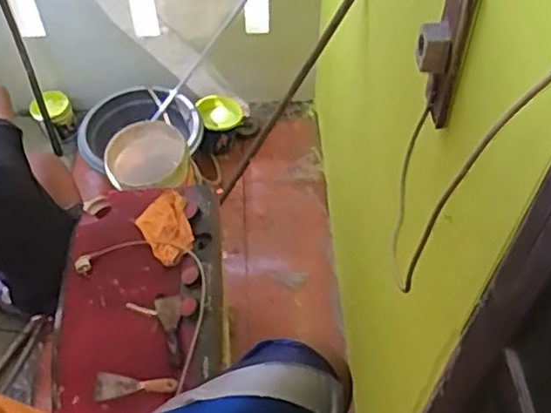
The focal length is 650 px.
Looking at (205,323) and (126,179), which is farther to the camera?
(126,179)

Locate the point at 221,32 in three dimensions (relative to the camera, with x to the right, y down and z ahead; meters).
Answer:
(-0.238, -0.760, 2.831)

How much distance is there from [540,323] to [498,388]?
0.226 meters

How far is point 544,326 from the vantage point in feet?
2.699

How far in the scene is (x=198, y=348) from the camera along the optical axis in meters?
1.619

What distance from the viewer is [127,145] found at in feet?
8.487

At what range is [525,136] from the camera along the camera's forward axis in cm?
168.6

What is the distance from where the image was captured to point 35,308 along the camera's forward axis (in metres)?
2.354

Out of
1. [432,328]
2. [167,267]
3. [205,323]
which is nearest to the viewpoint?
[205,323]

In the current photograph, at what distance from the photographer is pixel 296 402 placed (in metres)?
0.704

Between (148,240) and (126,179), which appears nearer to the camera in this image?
(148,240)

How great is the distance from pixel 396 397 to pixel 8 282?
143.3 centimetres

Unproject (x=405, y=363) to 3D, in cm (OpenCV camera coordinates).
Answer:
(46.9, 56.6, 231.3)

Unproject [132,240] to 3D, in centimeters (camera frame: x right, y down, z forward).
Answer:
(-41.2, 9.7, 188.2)

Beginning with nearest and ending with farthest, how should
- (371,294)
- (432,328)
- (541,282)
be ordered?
1. (541,282)
2. (432,328)
3. (371,294)

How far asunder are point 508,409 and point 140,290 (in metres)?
1.069

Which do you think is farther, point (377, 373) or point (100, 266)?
point (377, 373)

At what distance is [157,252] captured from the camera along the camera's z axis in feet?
6.012

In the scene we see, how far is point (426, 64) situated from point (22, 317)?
182.6cm

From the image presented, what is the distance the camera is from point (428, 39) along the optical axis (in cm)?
105.3

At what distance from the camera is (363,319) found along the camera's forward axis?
2.498 m

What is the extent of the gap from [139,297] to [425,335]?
1036 millimetres

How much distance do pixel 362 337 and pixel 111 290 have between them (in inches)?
43.78
